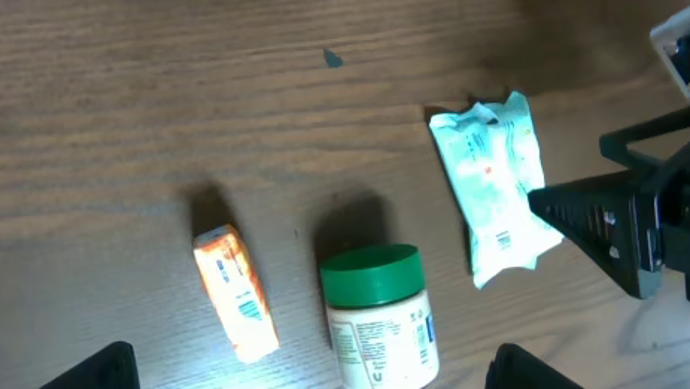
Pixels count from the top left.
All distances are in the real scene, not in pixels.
Tell me the distance between pixel column 148, row 330 and pixel column 517, row 102. A rough figure will do. Don't use digits. Thirty-two centimetres.
What's the distance to pixel column 222, row 212 from the camera position? A rough figure will do. Don't use digits. Thirty-two centimetres.
Please compute the straight-line distance between pixel column 42, row 76 and pixel column 70, row 94. A rough figure will do. Don't use digits. Two centimetres.
Pixel column 148, row 330 — depth? A rough figure will do. Don't use digits. Thirty centimetres.
If I'm looking through this camera, how far away is pixel column 42, row 76? A rough figure will do. Don't use digits. Twenty-eight centimetres.
Is pixel column 567, row 358 in excess of 20 centimetres from the lens? (yes/no) Yes.
For this image, is the camera closer to pixel column 517, row 102 or not, when compared with pixel column 70, row 94? (yes/no) No.
